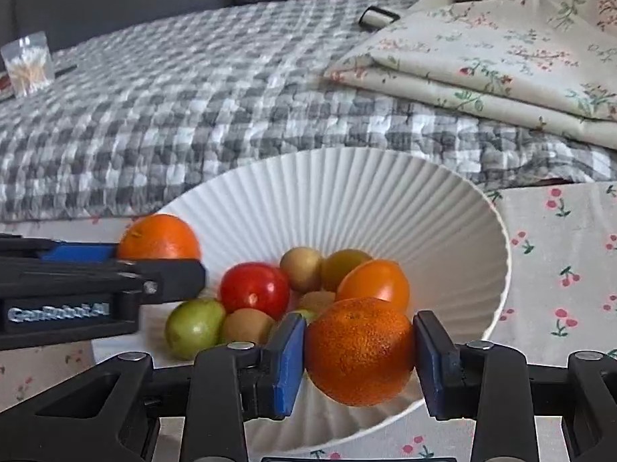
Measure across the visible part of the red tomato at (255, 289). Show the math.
Actual size ≈ 3.6 cm
Edge pixels: (220, 284), (289, 294)
Apparent size = √((289 − 220)² + (294 − 284)²) = 70 px
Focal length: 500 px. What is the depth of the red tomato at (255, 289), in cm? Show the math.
Depth = focal length × actual size ÷ apparent size = 500 × 3.6 ÷ 70 = 25.7 cm
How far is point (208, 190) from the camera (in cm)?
31.8
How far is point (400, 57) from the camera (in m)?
0.355
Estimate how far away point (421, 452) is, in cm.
19.1
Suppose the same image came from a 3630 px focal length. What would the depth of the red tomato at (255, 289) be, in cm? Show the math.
Depth = focal length × actual size ÷ apparent size = 3630 × 3.6 ÷ 70 = 186.7 cm
